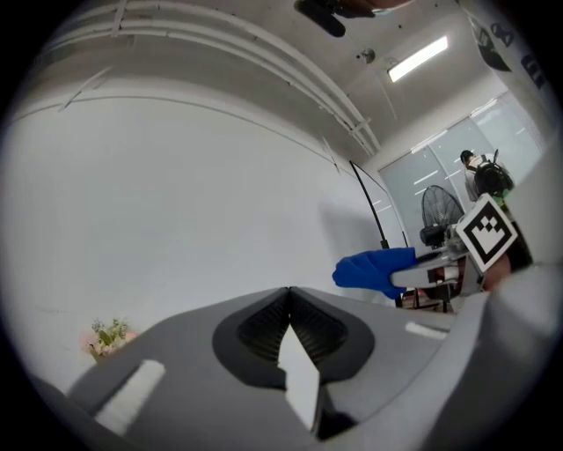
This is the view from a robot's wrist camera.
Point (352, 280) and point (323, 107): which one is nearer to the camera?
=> Point (352, 280)
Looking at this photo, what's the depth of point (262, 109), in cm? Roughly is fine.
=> 108 cm
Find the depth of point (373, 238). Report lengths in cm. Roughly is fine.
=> 139 cm
